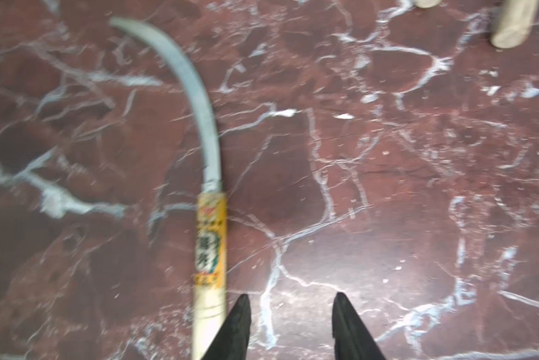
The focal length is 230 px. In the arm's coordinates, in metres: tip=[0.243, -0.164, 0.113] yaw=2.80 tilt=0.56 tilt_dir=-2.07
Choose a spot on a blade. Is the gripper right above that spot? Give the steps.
Blade: pixel (136, 28)
Where the gripper would land: (279, 245)
Error right in the image ≈ -0.123 m
Error up in the image ≈ 0.174 m
Image right, in the arm's axes = (cos(yaw), sin(yaw)) = (cos(2.80), sin(2.80)) = (-0.942, 0.335)
Image up, in the arm's axes = (-sin(yaw), cos(yaw)) = (-0.335, -0.942)
Move = error right · image right + error up · image up = -0.123 · (-0.942, 0.335) + 0.174 · (-0.335, -0.942) = (0.058, -0.205) m
Target = tip + move = (0.243, -0.164) + (0.058, -0.205) = (0.301, -0.369) m
Distance to move = √(0.058² + (-0.205)²) = 0.213 m
Lined up (within 0.02 m)? 0.213 ≥ 0.02, so no
